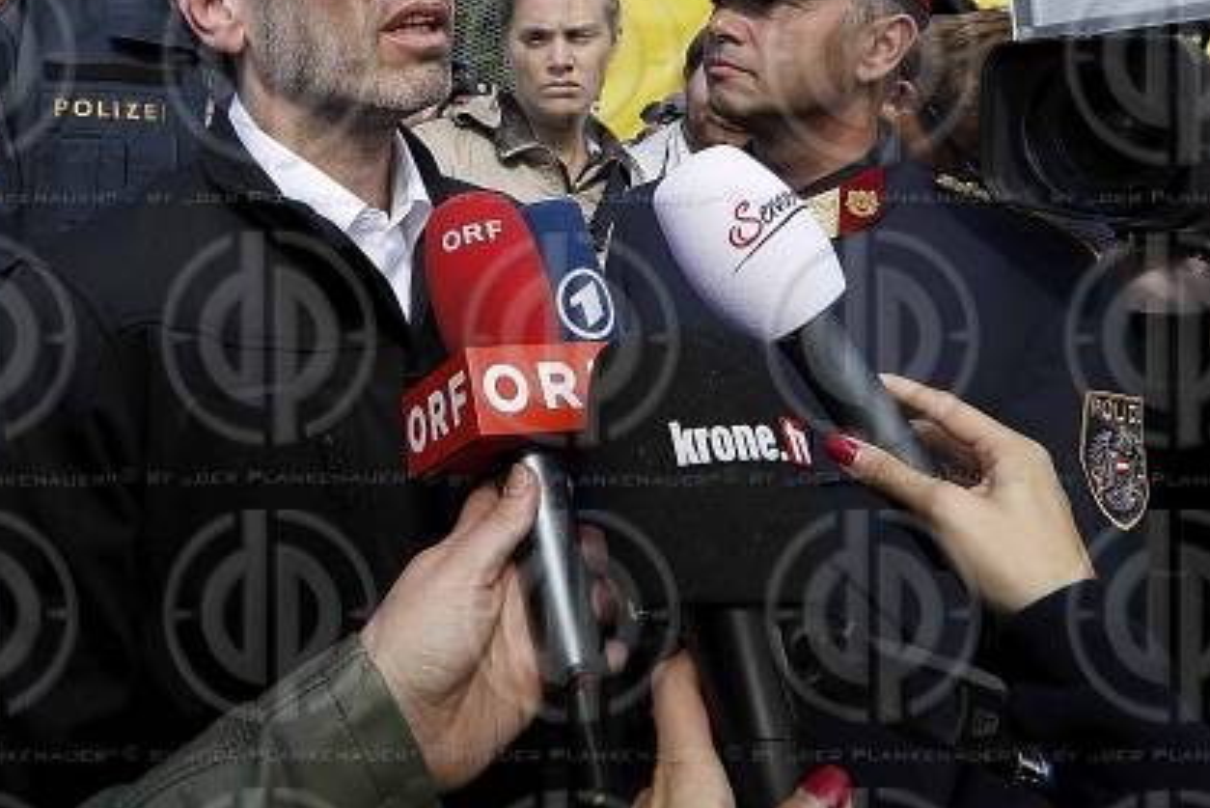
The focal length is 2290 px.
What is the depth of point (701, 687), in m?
1.004
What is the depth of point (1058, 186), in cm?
132.2
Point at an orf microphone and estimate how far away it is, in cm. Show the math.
Pixel: (510, 412)
Opposite edges: (470, 192), (603, 789)
Apparent size = √((603 - 470)² + (789 - 192)²) = 612 px
True size ≈ 27.4 cm
Distance = focal length × true size / apparent size = 2290 × 27.4 / 612 = 102.5 cm
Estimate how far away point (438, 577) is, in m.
0.980
